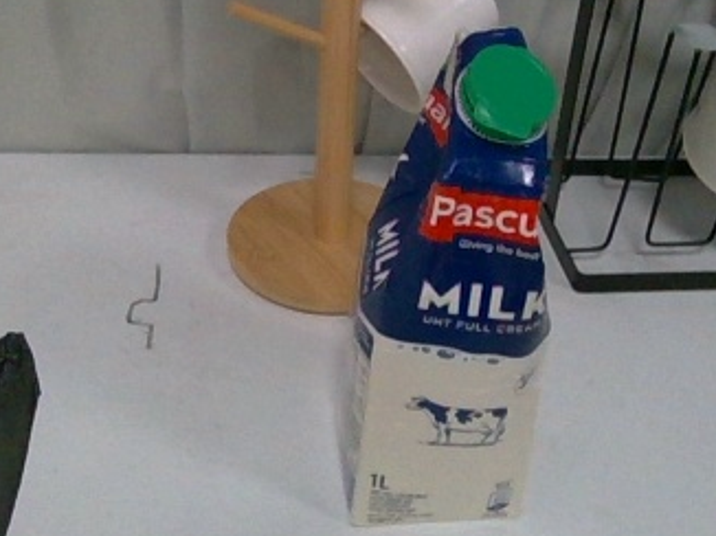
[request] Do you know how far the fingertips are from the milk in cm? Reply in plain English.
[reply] The gap is 19.6 cm.
